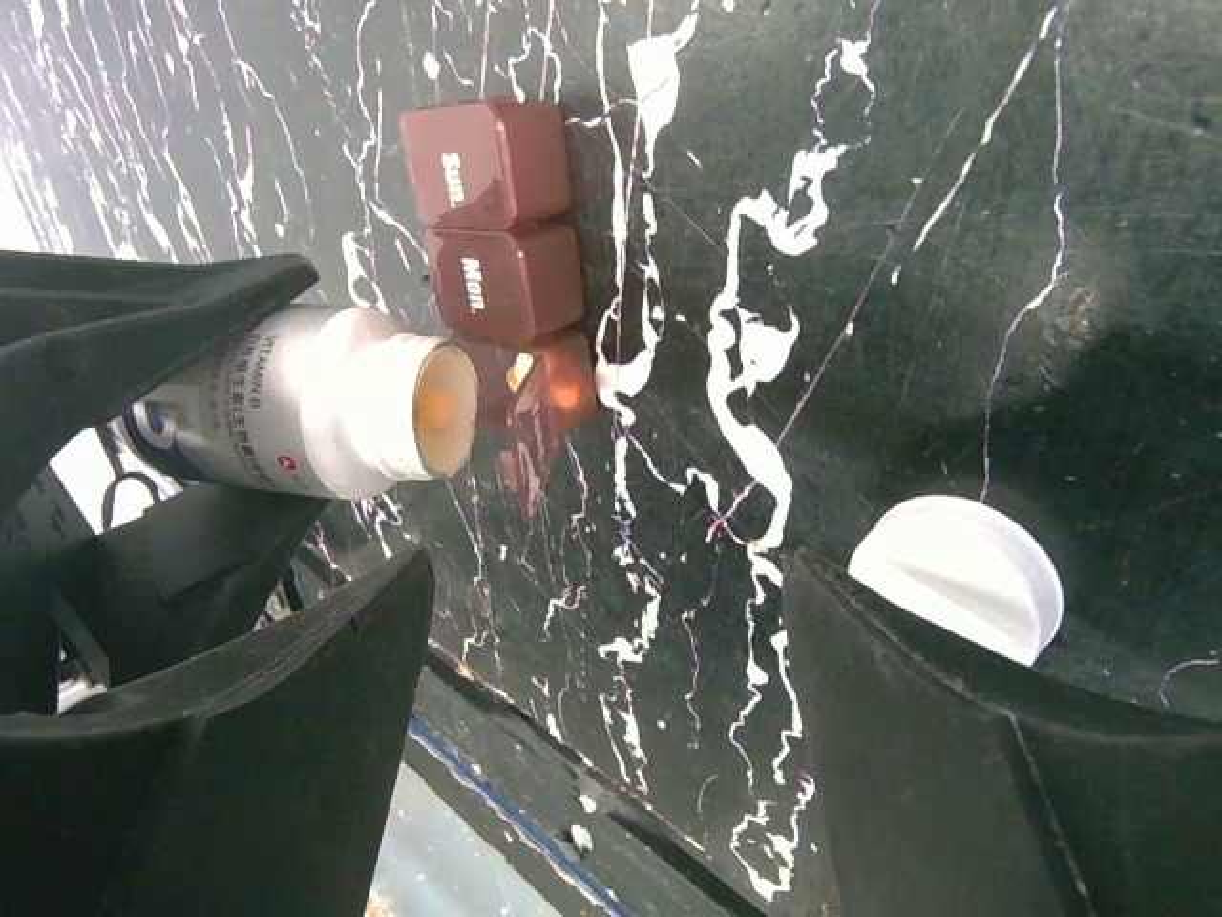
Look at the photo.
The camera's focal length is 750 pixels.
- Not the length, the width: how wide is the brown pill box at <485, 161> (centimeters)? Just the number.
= 2.7
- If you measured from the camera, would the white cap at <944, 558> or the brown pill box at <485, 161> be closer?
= white cap
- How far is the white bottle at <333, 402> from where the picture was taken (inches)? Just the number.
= 6.9
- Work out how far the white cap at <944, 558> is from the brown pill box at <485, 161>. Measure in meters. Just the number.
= 0.132
